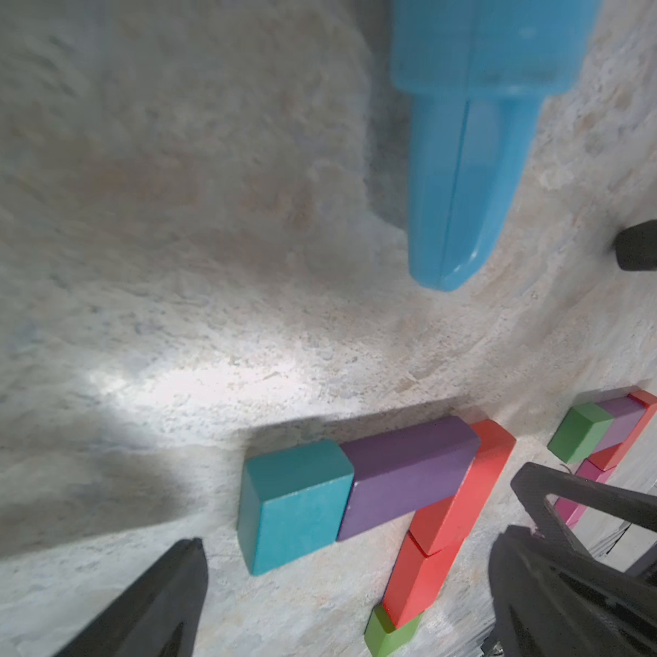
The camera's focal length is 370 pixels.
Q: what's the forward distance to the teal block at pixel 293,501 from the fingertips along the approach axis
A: 0.006 m
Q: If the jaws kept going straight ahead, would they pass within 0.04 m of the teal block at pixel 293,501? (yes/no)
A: yes
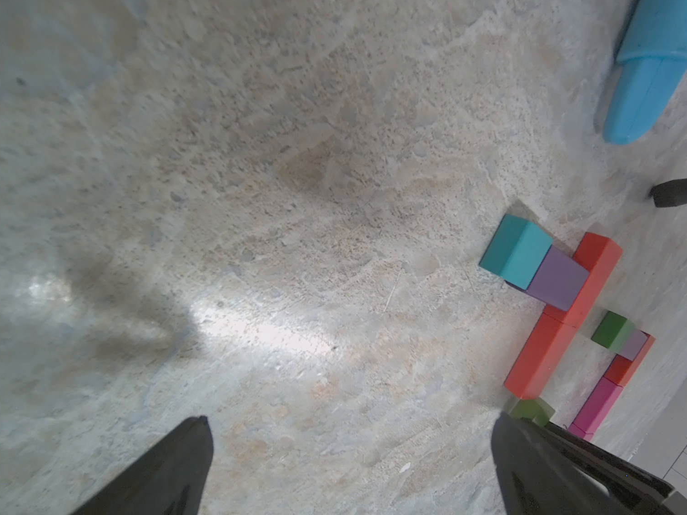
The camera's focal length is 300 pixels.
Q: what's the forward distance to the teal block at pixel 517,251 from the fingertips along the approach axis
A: 0.076 m
